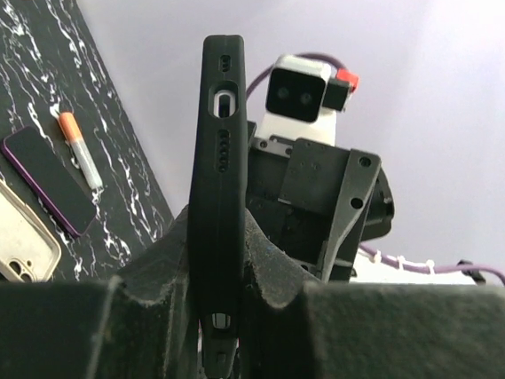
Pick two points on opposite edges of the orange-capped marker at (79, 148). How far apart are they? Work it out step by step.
Physical size ≈ 11.8 cm
Edges: (63, 113), (98, 187)
Size in pixels = √((98 − 63)² + (187 − 113)²) = 82 px
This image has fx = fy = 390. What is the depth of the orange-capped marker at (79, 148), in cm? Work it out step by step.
Distance from the camera = focal length × physical size ÷ size in pixels = 390 × 11.8 ÷ 82 = 56.1 cm
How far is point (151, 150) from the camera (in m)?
0.819
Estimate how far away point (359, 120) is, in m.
0.731
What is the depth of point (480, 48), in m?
0.666
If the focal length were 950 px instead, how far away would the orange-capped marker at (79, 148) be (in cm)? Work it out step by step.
Distance from the camera = focal length × physical size ÷ size in pixels = 950 × 11.8 ÷ 82 = 136.7 cm
